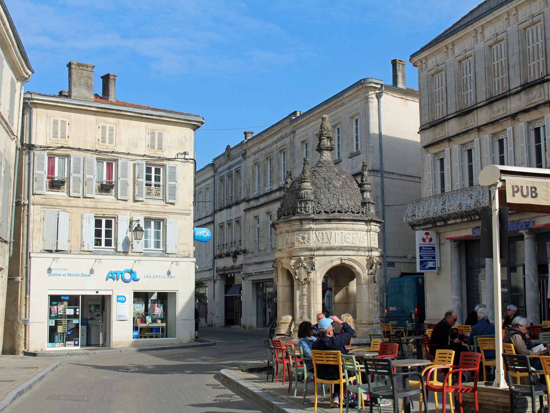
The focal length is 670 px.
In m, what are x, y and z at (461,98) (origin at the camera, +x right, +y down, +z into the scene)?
(7.16, -4.12, 25.63)

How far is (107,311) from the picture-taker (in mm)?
27093

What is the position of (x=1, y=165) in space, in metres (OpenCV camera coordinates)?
(-8.26, -1.23, 20.41)

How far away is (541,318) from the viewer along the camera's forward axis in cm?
2183

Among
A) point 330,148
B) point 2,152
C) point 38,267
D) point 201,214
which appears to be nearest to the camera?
point 330,148

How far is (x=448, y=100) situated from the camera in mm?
26194

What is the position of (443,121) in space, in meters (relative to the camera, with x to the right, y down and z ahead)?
(6.62, -3.34, 26.20)

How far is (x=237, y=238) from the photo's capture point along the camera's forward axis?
146ft

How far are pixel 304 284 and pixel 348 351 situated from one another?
12.0ft

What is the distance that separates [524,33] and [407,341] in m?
13.1

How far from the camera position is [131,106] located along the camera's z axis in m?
28.6

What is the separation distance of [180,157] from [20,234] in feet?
23.9

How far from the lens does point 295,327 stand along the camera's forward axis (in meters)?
15.3

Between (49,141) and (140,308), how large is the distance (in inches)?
300

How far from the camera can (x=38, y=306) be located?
83.7 ft

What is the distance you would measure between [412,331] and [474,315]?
4.07m

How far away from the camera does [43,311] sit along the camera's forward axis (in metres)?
25.6

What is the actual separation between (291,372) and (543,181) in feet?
18.5

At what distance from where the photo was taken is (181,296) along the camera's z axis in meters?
28.5

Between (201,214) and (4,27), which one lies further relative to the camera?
(201,214)

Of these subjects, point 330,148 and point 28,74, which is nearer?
point 330,148

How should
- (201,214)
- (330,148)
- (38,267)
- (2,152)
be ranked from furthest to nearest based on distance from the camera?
(201,214) → (38,267) → (2,152) → (330,148)

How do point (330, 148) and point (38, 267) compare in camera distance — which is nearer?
point (330, 148)
